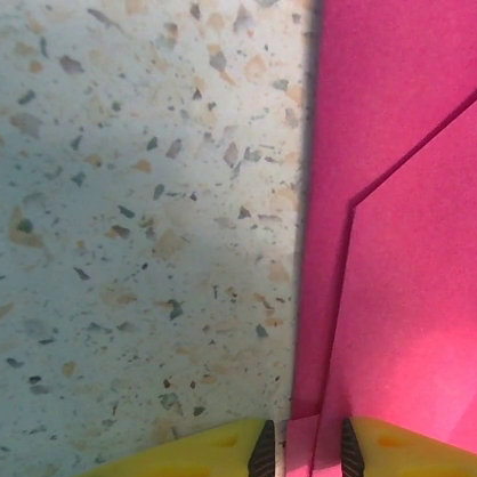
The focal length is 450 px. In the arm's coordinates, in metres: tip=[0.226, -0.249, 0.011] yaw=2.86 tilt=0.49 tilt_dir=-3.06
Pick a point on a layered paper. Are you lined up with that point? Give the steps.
Layered paper: at (450, 274)
Spot straight below the gripper: (302, 430)
Offset right in the image ≈ 0.033 m
Offset up in the image ≈ 0.031 m
Image right, in the arm's axes = (cos(yaw), sin(yaw)) = (cos(2.86), sin(2.86)) = (-0.961, 0.278)
Image up, in the arm's axes = (-sin(yaw), cos(yaw)) = (-0.278, -0.961)
Move = offset right * image right + offset up * image up = 0.033 * (-0.961, 0.278) + 0.031 * (-0.278, -0.961) = (-0.040, -0.021) m
New position = tip + move = (0.226, -0.249) + (-0.040, -0.021) = (0.186, -0.270) m
Distance to move = sqrt((-0.040)^2 + (-0.021)^2) = 0.045 m
Lined up (within 0.02 m)? 0.045 >= 0.02, so no
